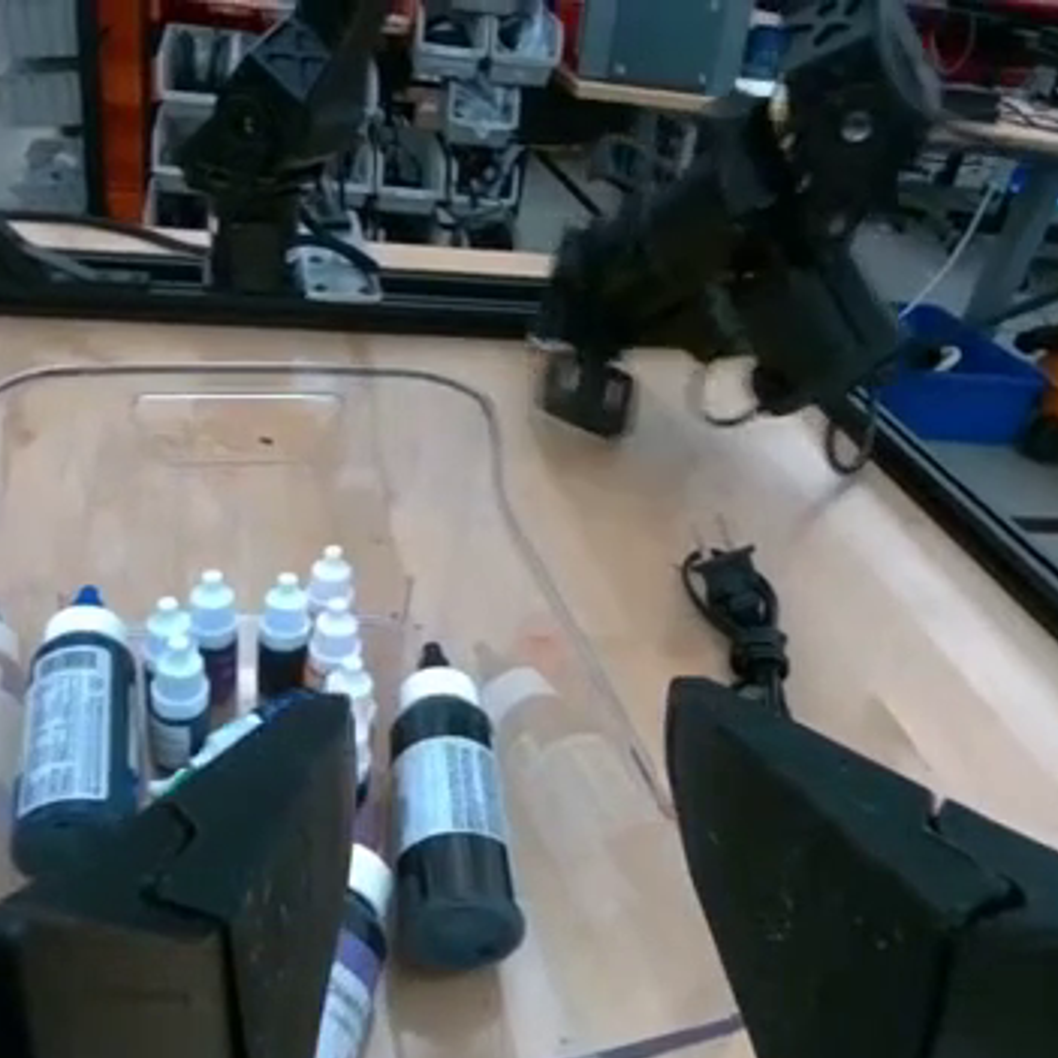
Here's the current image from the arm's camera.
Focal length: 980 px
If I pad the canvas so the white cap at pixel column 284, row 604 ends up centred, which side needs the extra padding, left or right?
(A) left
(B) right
(A)
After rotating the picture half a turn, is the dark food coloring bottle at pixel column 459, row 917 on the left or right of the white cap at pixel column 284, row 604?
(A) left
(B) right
(A)
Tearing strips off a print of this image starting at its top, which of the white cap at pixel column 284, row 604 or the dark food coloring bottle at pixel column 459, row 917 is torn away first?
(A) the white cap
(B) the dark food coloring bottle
(A)
